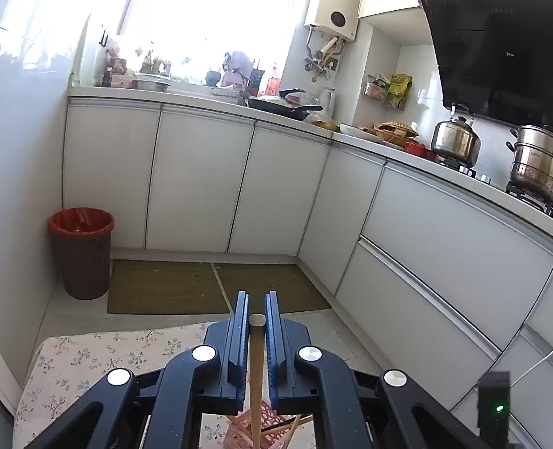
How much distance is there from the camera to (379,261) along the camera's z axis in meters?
0.96

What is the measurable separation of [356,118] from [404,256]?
3.276 feet

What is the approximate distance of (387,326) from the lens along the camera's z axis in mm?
893

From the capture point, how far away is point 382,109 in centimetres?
154.4

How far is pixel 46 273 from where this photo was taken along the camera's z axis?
2.363ft

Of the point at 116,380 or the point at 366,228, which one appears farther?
the point at 366,228

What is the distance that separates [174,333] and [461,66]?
1.56 metres

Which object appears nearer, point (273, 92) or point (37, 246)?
point (37, 246)

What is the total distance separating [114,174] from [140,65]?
0.77 m

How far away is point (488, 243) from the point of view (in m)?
0.59

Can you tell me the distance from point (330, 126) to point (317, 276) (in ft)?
2.72

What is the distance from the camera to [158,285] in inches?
41.37

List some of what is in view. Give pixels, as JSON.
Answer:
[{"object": "wooden chopstick", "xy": [256, 392]}]

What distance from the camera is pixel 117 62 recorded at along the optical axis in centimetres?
113.6

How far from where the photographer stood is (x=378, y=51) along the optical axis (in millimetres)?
1401

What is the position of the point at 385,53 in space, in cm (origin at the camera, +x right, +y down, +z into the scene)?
(72.4, -111.1, 142.3)

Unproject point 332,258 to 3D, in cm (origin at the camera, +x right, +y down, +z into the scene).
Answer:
(25.7, 15.3, 122.2)
